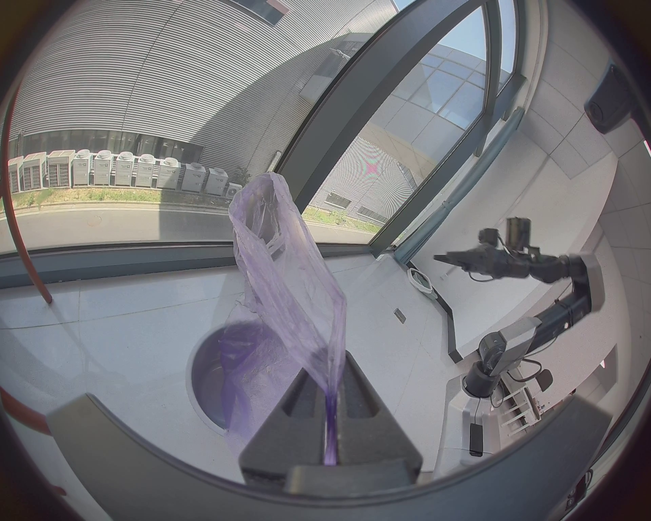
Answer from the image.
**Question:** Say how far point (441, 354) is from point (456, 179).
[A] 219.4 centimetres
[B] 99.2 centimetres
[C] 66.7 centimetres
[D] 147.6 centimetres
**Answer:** A

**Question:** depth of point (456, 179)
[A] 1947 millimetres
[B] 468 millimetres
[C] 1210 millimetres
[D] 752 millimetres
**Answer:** A

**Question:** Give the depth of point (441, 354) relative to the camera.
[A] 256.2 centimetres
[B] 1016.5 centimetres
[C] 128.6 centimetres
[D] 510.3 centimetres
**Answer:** C

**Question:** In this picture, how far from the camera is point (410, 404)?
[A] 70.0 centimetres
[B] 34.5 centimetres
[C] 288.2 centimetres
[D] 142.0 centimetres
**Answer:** A

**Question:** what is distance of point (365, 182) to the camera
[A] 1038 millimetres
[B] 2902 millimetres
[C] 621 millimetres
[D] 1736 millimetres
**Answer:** A

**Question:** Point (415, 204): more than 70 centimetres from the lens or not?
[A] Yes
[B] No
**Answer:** A

